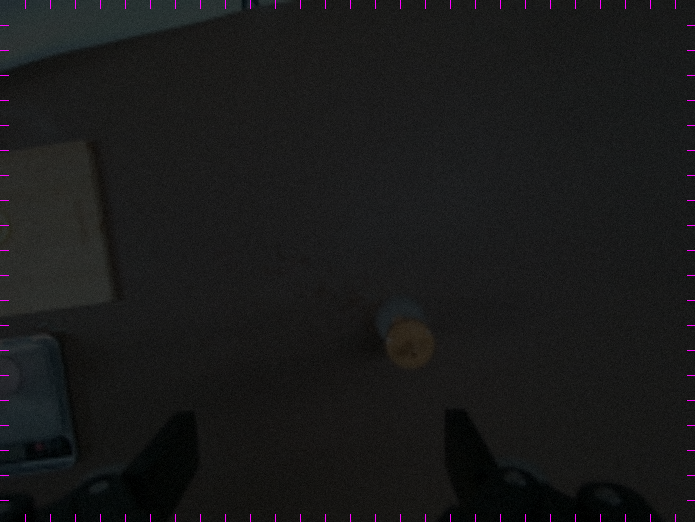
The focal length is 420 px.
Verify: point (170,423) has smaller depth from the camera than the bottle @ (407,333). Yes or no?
Yes.
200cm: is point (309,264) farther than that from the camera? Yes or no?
No.
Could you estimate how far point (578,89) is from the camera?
59.0cm, roughly.
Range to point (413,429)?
62.2cm, roughly.
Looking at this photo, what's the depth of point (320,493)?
Point (320,493) sits about 63.2cm away.
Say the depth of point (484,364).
It's 61.4cm away.
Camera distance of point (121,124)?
Approximately 61.9cm.
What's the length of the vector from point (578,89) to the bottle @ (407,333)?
I'd say 43.7cm.
